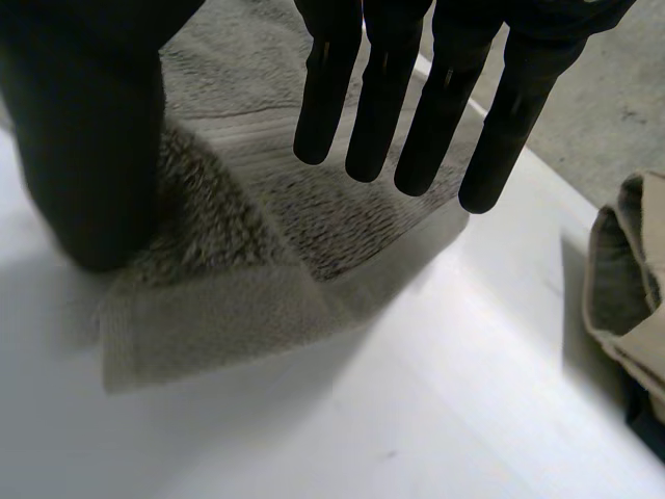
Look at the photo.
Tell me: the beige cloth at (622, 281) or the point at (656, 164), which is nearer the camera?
beige cloth at (622, 281)
